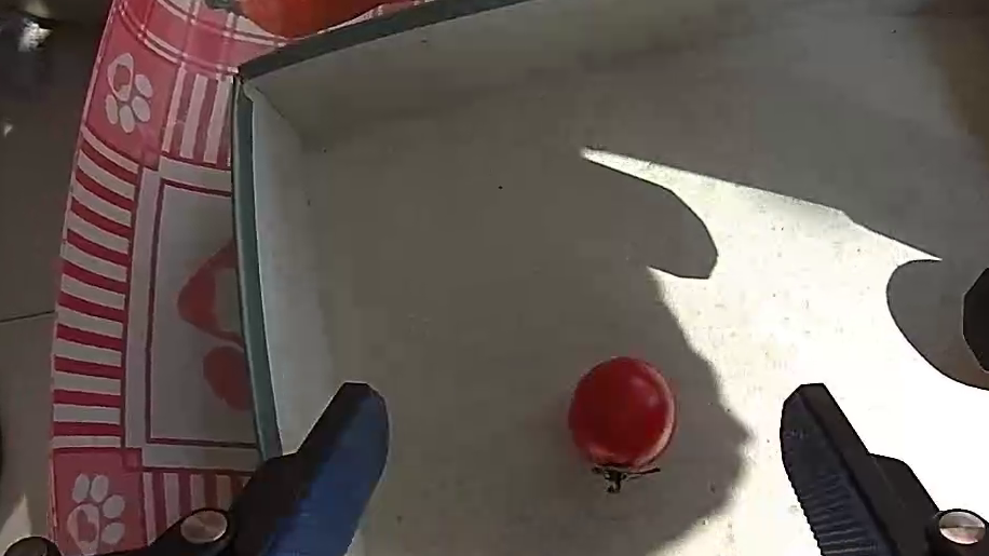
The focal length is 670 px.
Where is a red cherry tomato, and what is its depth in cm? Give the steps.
Pixel: (621, 407)
Endpoints: (591, 368), (654, 462)
Span in the image = √((654 − 591)² + (462 − 368)²) = 113 px
Actual span ≈ 2.2 cm
Depth = focal length × actual span ÷ span in the image = 670 × 2.2 ÷ 113 = 13.0 cm
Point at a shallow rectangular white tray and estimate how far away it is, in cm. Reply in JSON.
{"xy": [753, 168], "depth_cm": 15.5}
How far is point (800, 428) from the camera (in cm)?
10.2
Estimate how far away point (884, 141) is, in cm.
15.6
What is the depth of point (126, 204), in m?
0.129
